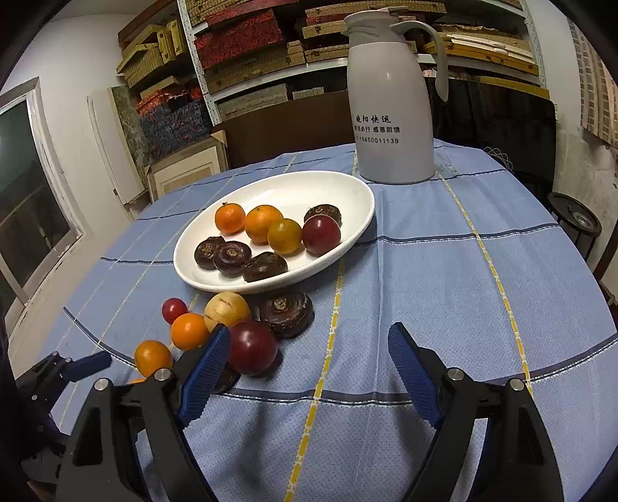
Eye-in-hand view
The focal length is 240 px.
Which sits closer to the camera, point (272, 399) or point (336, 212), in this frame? point (272, 399)
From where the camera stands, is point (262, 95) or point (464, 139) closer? point (262, 95)
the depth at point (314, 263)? 19.0 cm
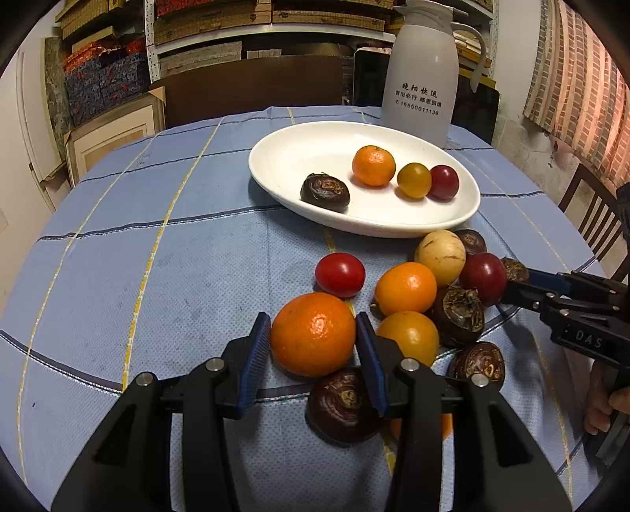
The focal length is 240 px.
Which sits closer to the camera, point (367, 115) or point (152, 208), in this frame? point (152, 208)
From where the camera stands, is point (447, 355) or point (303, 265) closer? point (447, 355)
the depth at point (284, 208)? 22.8 cm
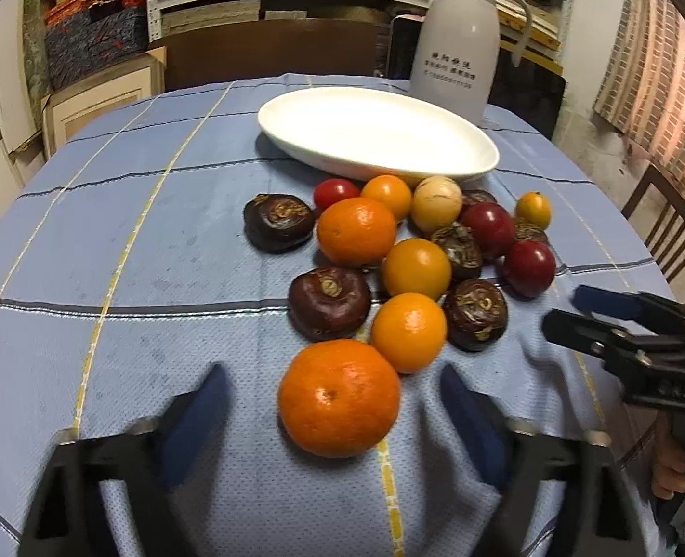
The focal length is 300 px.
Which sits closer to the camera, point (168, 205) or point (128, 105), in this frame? point (168, 205)
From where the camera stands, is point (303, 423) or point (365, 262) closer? point (303, 423)
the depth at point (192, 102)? 40.4 cm
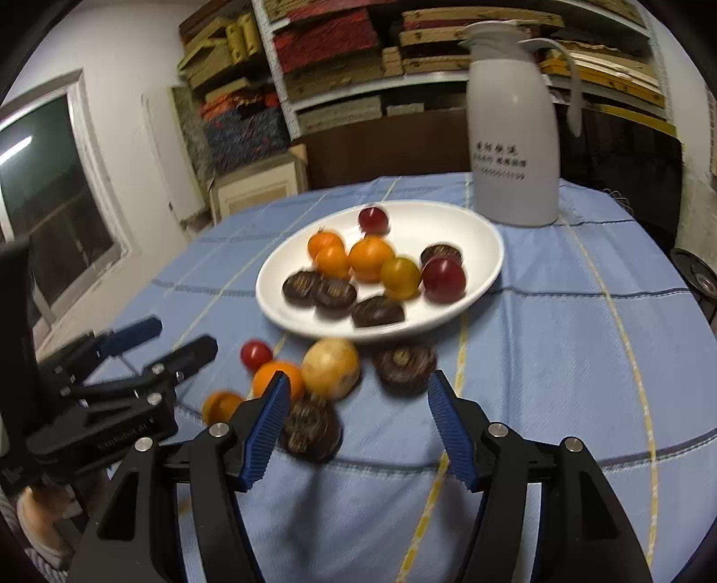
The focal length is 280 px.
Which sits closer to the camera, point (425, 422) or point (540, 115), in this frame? point (425, 422)
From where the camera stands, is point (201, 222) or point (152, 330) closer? point (152, 330)
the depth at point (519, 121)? 24.0 cm
